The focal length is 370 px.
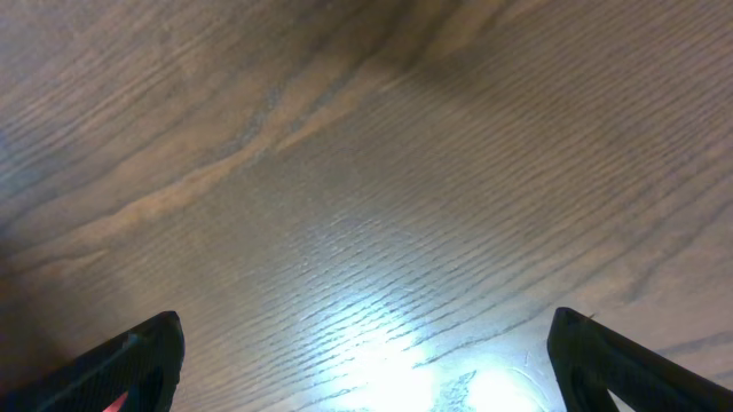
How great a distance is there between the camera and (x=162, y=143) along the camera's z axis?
0.797ft

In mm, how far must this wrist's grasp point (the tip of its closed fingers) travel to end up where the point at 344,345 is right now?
159

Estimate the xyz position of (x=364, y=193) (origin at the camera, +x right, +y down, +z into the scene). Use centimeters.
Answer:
(0.1, -0.6, 23.0)

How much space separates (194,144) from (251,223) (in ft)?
0.208

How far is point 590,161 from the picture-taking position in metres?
0.212

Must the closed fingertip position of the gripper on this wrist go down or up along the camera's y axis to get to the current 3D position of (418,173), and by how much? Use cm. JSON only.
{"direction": "up", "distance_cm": 5.4}

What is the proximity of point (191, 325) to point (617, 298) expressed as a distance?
27.3 centimetres

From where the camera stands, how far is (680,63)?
0.201m

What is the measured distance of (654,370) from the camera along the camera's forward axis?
0.213 feet

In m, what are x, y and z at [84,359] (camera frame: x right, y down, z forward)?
(-0.053, 0.030, 0.070)

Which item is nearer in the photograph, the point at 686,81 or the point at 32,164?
the point at 686,81

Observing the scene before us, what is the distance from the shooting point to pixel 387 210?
0.752ft

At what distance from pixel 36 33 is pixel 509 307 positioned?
354 millimetres

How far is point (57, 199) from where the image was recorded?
0.257 meters

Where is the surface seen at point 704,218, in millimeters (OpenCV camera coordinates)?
(193, 8, 208)

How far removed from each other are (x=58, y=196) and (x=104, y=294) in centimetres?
7.6

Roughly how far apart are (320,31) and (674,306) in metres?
0.264

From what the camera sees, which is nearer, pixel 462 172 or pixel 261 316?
pixel 462 172

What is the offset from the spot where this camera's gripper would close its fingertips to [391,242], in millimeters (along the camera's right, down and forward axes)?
(18, -11, 136)

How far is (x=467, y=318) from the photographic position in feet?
0.756

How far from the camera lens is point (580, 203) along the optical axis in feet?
0.706

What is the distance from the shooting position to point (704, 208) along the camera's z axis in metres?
0.207

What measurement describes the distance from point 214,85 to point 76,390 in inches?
8.11

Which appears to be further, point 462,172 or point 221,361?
point 221,361

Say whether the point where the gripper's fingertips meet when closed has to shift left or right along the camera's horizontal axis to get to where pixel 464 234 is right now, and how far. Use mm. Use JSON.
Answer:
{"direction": "right", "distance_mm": 61}
